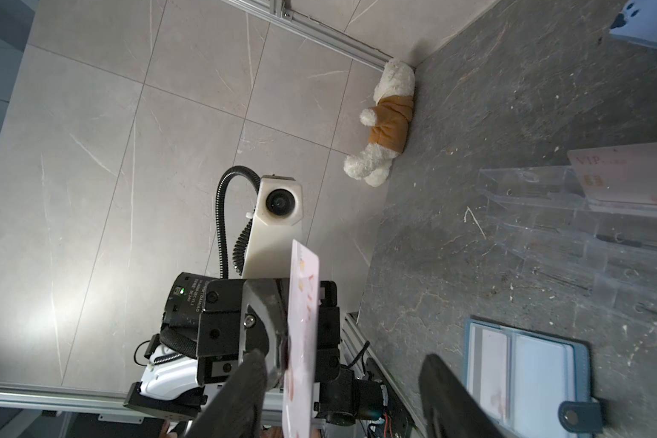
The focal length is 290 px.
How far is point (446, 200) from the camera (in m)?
0.541
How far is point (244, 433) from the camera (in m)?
0.078
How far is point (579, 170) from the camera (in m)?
0.224
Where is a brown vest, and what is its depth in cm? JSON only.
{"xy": [393, 109], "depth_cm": 72.5}
